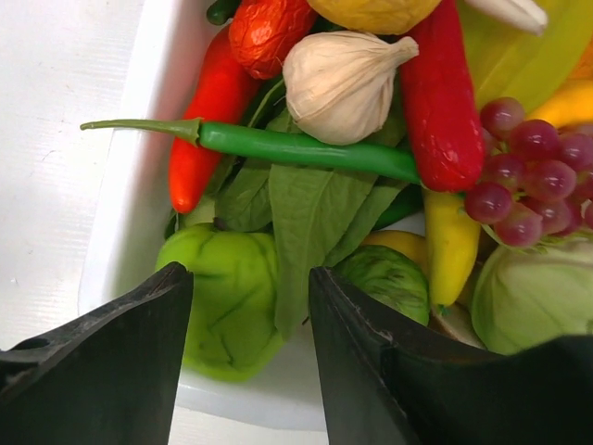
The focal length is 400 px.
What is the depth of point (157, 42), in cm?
17.3
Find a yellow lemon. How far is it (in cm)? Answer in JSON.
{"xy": [358, 18], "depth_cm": 15.0}
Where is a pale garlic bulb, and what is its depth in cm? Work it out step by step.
Position in the image: (341, 64)
Edges: (342, 144), (353, 32)
Size in pixels = sqrt((353 - 342)^2 + (144 - 32)^2) = 113 px
Physical size ≈ 4.3 cm
Distance from the camera = focal length * physical size / size in pixels = 400 * 4.3 / 113 = 15.2 cm
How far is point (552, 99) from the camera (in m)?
0.20
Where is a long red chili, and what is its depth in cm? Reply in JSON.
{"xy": [439, 108], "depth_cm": 17.1}
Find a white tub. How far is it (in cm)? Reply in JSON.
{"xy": [273, 402], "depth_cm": 17.7}
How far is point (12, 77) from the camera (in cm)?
31.9
